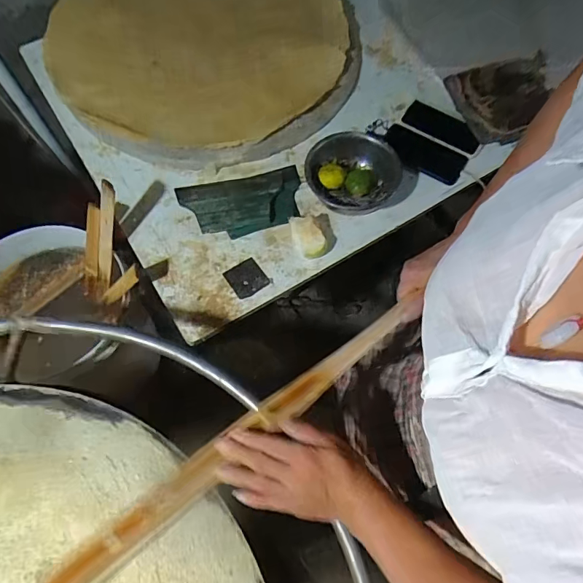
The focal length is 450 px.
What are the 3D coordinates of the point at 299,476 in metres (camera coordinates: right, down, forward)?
(0.008, 0.187, 0.450)

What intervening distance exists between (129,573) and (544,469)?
402mm

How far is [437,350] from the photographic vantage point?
31.1 cm

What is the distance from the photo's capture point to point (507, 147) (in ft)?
2.813

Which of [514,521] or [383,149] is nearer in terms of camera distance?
[514,521]

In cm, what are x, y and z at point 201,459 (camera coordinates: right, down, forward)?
(-9.5, 17.8, 47.2)

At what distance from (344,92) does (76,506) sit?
2.771ft

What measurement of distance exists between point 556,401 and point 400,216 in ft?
2.078

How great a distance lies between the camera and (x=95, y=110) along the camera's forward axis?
0.920 m

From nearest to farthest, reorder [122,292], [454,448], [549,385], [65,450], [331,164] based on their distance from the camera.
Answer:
1. [549,385]
2. [454,448]
3. [65,450]
4. [122,292]
5. [331,164]

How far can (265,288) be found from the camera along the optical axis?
2.460 ft

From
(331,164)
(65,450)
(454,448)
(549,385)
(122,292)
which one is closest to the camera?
(549,385)

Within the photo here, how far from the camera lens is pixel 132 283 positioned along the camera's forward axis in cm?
71.6

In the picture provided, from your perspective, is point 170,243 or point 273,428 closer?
point 273,428

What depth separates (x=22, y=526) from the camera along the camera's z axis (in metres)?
0.448

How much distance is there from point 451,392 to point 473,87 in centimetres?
82.3

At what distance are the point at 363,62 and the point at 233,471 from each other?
852 mm

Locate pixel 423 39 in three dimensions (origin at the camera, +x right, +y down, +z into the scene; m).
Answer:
(0.295, -0.565, 1.006)

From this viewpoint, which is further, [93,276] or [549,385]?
[93,276]

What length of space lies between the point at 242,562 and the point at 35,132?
125.4 cm

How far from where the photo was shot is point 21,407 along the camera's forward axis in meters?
0.500

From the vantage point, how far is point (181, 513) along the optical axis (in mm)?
452

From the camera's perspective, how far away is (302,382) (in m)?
0.521
